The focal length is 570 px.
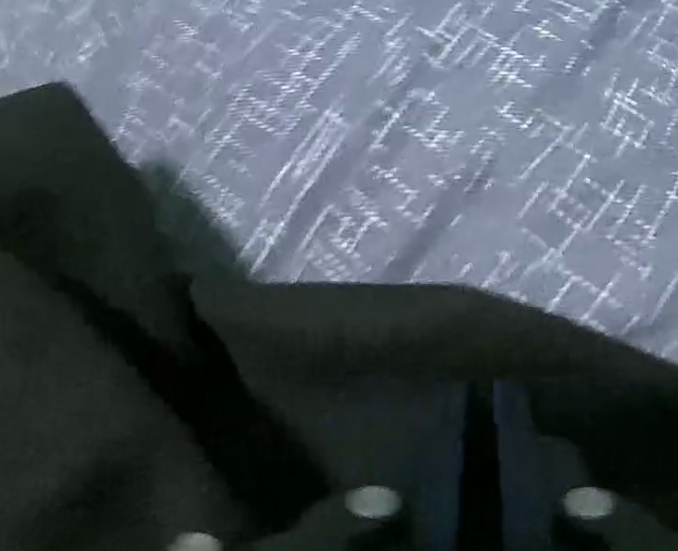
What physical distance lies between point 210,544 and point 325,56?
0.133m

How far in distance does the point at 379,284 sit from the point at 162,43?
117 mm

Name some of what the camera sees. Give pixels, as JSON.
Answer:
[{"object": "black garment", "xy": [44, 352]}]

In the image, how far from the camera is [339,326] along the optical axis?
0.130 meters

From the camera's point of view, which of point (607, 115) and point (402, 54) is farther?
point (402, 54)

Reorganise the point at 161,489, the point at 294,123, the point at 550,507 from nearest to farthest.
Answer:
the point at 550,507, the point at 161,489, the point at 294,123

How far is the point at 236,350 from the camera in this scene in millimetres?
136

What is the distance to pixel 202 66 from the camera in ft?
0.563

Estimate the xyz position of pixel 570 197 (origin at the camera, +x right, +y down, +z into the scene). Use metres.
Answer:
(0.055, -0.019, 0.128)

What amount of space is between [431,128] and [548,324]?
59mm

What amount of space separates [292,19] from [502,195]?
0.088 metres

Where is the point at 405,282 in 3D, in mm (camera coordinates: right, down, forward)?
(16, 2, 135)

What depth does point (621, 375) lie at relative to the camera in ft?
0.362

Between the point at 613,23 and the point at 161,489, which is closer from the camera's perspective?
the point at 161,489

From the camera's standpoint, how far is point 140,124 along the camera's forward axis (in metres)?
0.174

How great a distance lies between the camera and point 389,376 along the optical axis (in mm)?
127

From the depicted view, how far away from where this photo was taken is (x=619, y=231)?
4.82 inches

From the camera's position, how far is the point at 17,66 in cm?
20.7
